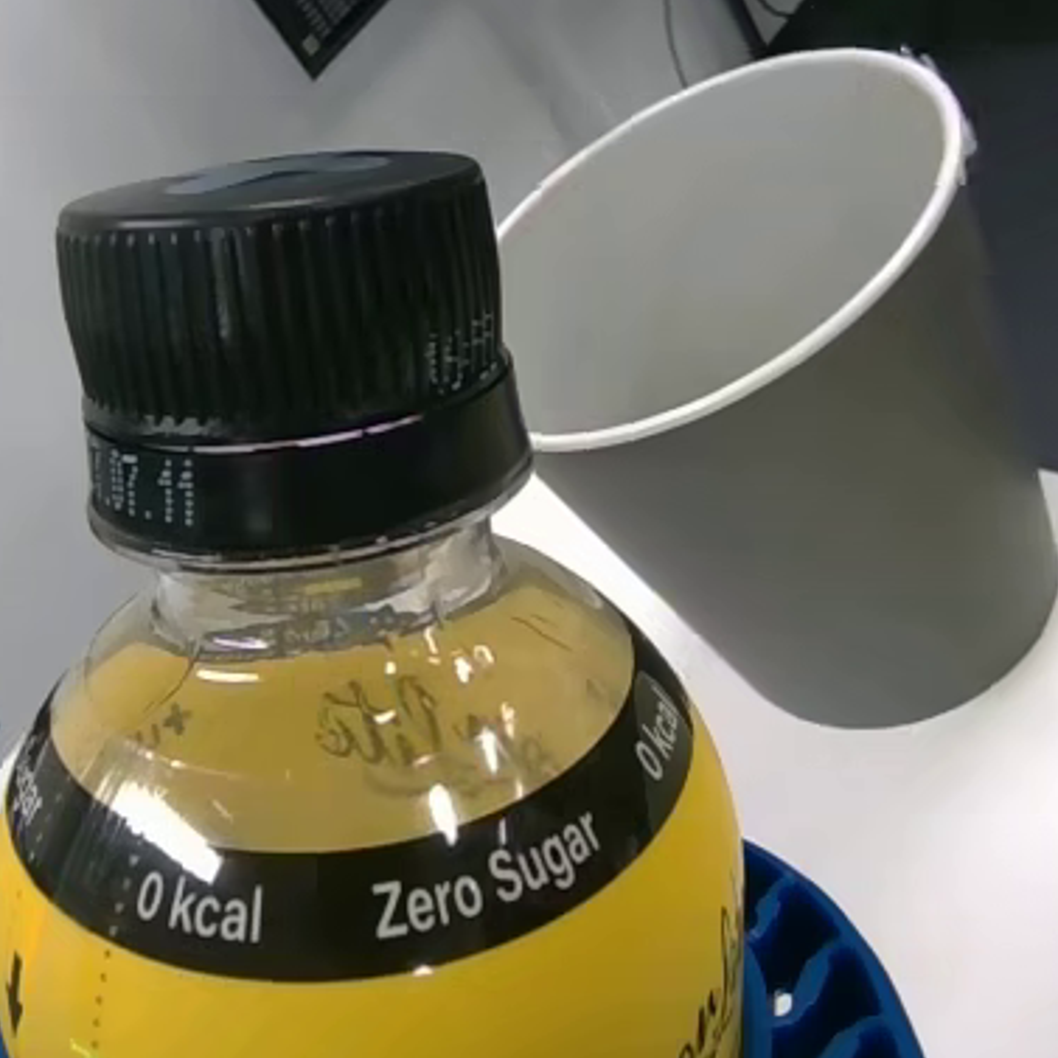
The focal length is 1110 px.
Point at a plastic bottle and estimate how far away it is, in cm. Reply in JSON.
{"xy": [380, 876], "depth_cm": 8.2}
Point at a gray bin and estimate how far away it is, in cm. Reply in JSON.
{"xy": [829, 427], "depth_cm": 34.7}
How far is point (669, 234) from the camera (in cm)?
51.3
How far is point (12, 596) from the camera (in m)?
1.734
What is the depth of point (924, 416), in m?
0.361
